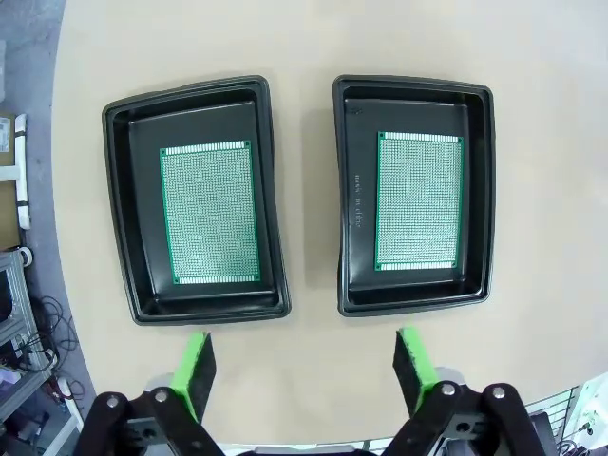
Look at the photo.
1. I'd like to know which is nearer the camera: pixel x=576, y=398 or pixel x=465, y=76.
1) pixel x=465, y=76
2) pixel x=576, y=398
1)
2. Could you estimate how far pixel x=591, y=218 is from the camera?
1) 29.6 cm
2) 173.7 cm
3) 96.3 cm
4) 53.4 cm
1)
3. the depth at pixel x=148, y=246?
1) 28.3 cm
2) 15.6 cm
1)
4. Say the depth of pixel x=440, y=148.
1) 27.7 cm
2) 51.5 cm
1)
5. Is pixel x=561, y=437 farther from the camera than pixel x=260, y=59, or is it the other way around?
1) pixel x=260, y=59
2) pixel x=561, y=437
2)
